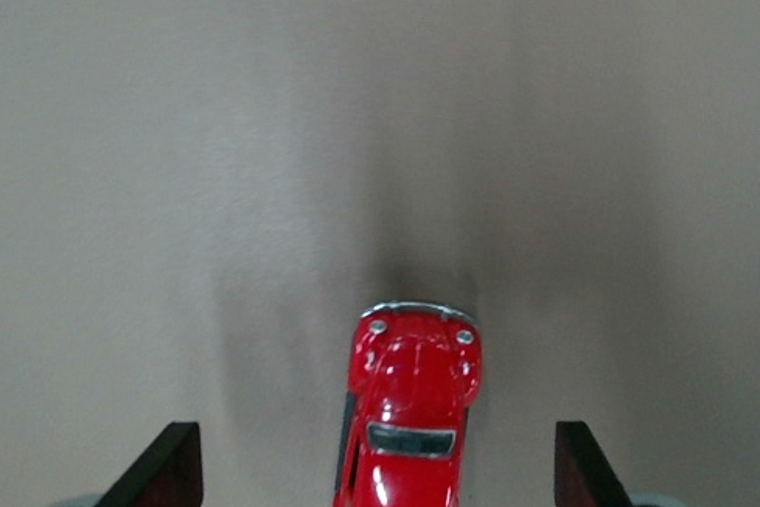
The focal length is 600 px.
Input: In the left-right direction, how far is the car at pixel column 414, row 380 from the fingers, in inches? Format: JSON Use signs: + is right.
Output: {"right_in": 0.4}
